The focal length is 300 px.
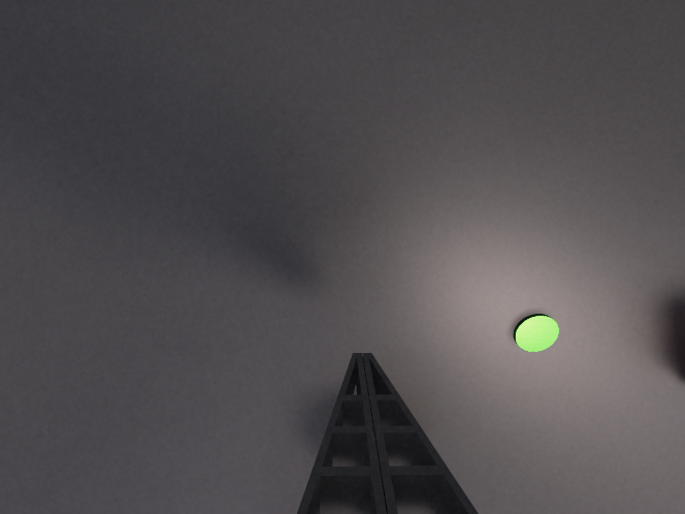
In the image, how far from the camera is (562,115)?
0.404 feet

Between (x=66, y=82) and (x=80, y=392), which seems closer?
(x=66, y=82)

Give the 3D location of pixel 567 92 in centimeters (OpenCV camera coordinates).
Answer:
(9.0, -6.6, 12.0)

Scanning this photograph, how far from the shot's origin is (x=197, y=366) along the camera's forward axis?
166 millimetres

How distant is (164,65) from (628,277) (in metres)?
0.229

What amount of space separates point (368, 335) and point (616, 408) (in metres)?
0.147

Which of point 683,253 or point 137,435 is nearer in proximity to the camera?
point 683,253

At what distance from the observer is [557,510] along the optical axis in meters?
0.203

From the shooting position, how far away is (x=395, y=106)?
0.399 ft

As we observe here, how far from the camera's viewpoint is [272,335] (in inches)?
6.25

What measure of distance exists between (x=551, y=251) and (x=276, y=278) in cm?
13.2

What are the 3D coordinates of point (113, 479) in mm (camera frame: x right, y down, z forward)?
(-152, 147, 196)

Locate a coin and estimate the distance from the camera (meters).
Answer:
(535, 332), 0.155 meters

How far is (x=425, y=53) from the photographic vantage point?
0.115 m

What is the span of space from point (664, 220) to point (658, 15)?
0.082m

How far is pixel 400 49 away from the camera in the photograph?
115 mm

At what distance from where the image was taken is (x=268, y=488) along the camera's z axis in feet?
0.649
